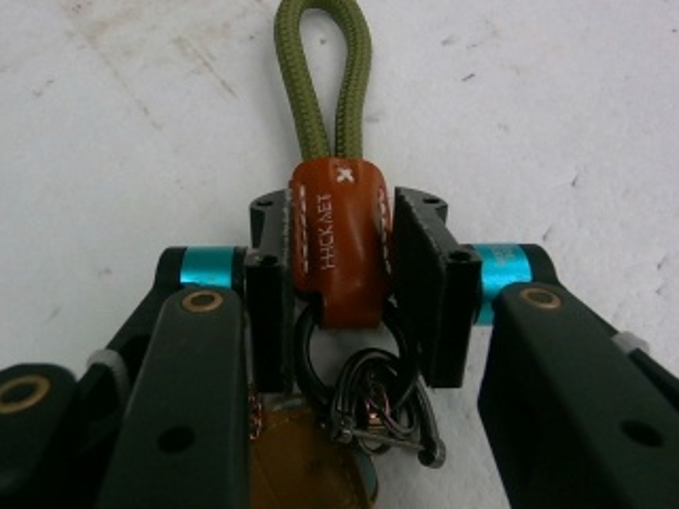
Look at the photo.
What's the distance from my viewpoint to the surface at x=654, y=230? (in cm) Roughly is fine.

12 cm

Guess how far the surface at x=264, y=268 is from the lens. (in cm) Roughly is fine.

7 cm

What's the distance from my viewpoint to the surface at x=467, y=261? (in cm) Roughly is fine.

7 cm

